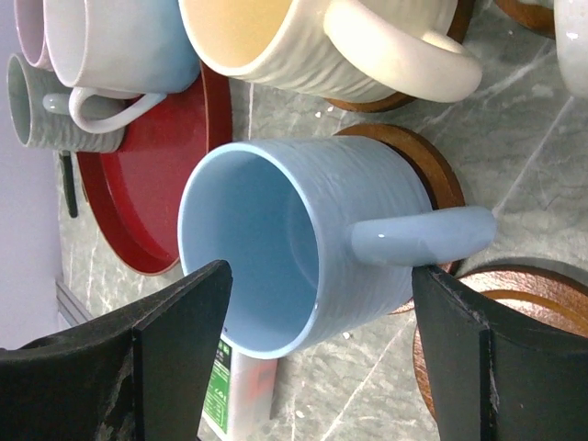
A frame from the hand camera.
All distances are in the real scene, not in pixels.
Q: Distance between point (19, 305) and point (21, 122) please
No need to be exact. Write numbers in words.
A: Four hundred twenty-six millimetres
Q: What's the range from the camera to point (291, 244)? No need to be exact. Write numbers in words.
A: Two hundred forty-seven millimetres
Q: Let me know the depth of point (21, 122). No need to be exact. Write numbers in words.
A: Four hundred fifty-six millimetres
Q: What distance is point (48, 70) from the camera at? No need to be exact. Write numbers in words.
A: Four hundred one millimetres
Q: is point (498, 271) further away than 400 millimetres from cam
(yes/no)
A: No
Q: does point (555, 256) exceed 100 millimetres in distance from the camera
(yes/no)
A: Yes
